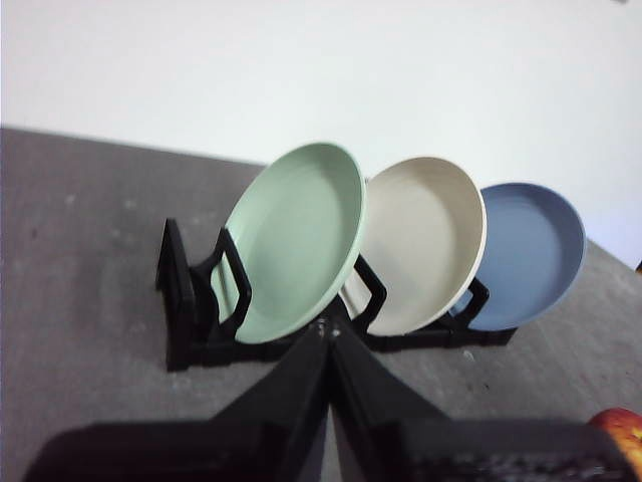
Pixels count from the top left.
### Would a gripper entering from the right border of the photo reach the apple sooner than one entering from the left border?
Yes

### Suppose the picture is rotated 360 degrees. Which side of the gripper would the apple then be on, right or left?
Right

